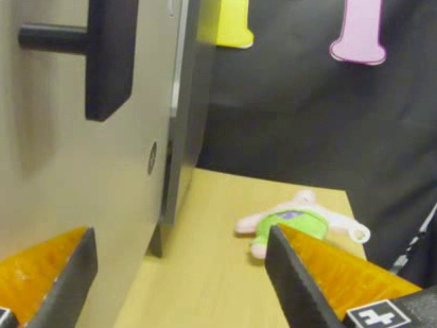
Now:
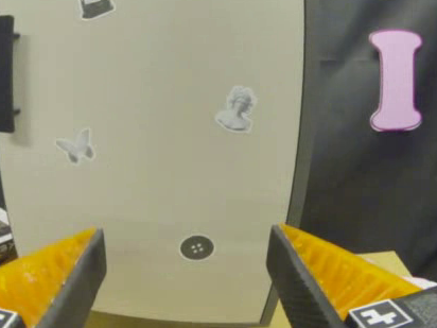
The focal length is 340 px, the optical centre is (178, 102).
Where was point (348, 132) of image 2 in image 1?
[306, 57]
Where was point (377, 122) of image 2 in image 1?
[336, 51]
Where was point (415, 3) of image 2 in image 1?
out of view
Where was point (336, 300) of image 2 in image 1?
on the gripper
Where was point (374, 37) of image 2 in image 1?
out of view
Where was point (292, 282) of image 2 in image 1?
on the gripper
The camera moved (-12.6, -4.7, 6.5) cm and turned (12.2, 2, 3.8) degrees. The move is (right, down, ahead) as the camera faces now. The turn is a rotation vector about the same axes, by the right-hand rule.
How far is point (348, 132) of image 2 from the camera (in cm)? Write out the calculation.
Same point in image 1: (306, 57)
Lens distortion: too large to triangulate
Depth: about 76.7 cm
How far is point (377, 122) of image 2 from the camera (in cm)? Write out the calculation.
Same point in image 1: (336, 51)
Lens distortion: too large to triangulate
Depth: about 74.8 cm
